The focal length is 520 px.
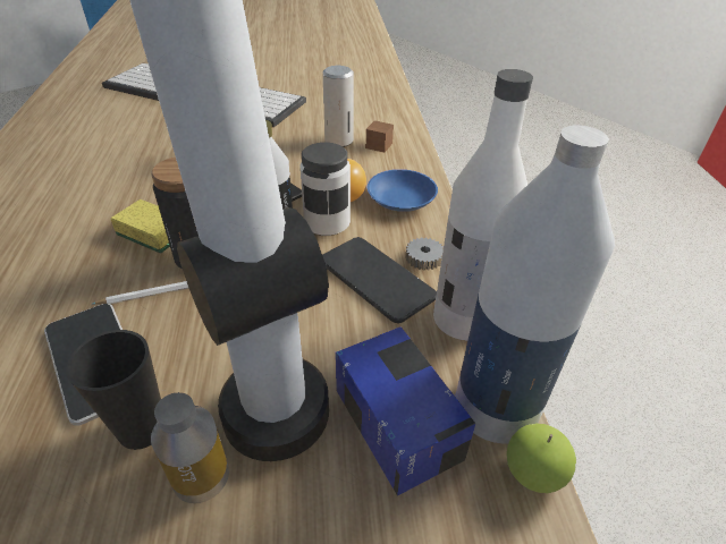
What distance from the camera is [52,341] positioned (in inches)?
23.49

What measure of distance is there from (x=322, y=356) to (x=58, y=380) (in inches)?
11.15

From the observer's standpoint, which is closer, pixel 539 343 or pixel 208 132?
pixel 208 132

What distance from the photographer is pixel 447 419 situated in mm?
462

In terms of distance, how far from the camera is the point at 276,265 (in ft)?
1.233

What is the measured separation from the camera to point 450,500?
476mm

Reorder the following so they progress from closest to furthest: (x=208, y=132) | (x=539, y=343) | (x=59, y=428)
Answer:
1. (x=208, y=132)
2. (x=539, y=343)
3. (x=59, y=428)

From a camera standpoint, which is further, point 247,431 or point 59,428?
point 59,428

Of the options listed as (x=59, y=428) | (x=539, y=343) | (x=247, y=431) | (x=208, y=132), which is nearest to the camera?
(x=208, y=132)

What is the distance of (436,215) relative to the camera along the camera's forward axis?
80.6cm

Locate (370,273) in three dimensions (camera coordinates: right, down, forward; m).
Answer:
(0.010, 0.002, 0.692)

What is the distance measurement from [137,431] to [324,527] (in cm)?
19.4

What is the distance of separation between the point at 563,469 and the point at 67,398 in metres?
0.489

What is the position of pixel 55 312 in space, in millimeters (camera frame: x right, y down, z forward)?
(-379, 50, 642)

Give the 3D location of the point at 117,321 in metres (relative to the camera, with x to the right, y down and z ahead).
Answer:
(-0.293, 0.059, 0.622)

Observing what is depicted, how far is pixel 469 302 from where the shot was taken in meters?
0.577

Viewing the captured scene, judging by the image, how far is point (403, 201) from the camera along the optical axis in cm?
82.8

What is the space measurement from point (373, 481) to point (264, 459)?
0.105 metres

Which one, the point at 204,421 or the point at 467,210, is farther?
the point at 467,210

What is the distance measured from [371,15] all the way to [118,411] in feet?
4.766

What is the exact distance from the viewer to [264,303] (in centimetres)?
37.7

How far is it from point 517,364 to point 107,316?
47.7cm

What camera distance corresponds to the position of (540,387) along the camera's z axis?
1.508 feet
